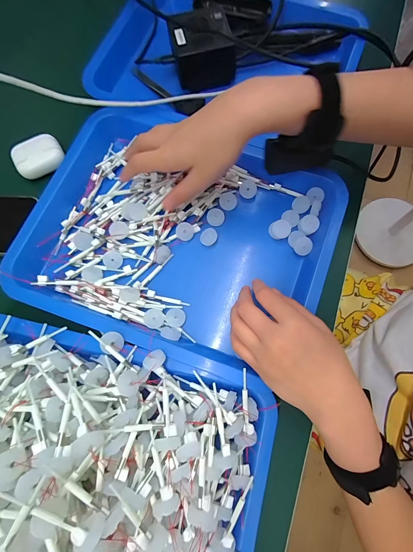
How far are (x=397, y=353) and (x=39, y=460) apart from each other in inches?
16.52

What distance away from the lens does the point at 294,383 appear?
21.9 cm

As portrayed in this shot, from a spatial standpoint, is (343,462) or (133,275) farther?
(133,275)

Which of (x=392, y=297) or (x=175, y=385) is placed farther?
(x=392, y=297)

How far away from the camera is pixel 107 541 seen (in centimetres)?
17.9

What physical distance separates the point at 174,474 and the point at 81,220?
29.4 centimetres

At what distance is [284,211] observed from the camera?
0.333 metres

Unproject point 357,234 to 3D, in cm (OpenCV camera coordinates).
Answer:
(66.0, -17.1, 113.1)

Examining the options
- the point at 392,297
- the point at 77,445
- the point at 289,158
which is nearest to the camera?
the point at 77,445

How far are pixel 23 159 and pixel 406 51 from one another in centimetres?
140.4

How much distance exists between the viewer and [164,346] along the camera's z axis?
270mm

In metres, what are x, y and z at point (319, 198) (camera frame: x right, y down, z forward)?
(0.137, -0.090, 0.320)

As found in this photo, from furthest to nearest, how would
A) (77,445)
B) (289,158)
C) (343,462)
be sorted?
(289,158) > (343,462) > (77,445)

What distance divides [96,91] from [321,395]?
44.4cm

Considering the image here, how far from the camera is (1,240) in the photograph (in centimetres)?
48.1

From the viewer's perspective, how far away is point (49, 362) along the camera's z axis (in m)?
0.263

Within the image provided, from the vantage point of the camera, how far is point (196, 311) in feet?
1.006

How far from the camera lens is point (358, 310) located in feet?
1.454

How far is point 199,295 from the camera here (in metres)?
0.312

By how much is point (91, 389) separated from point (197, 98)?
0.352 meters

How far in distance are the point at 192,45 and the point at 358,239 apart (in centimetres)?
103.2

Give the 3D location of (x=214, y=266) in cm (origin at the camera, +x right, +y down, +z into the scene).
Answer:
(1.2, -0.9, 32.2)
